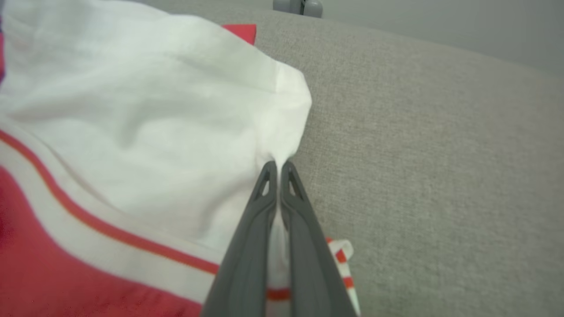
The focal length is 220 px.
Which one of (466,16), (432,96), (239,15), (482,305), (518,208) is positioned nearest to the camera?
(482,305)

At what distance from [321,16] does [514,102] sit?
16.58 inches

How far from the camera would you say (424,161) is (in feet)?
0.442

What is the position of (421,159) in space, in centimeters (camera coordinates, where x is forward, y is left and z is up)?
(13.5, -8.9, -0.2)

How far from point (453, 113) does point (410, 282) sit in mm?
127

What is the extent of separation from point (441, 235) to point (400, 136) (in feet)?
0.209

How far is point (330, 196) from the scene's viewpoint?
122 millimetres

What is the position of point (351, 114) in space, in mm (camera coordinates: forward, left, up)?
(151, -50, 29)

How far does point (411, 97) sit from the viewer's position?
163 mm

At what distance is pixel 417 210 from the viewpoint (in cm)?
11.9

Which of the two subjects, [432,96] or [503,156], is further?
[432,96]

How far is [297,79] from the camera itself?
0.146 metres

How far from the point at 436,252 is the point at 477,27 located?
0.518 meters

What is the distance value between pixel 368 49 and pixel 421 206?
14.9cm

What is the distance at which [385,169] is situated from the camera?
0.131 meters

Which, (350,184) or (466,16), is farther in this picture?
(466,16)

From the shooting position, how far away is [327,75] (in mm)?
171

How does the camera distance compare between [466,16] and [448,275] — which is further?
[466,16]

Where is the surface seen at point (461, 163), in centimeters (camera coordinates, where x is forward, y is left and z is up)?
(13.5, -11.6, -0.5)

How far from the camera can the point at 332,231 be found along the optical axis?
113 mm

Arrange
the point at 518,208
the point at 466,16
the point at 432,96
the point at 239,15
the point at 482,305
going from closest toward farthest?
the point at 482,305 → the point at 518,208 → the point at 432,96 → the point at 239,15 → the point at 466,16

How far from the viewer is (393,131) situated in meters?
0.145

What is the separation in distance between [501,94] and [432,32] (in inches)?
13.96
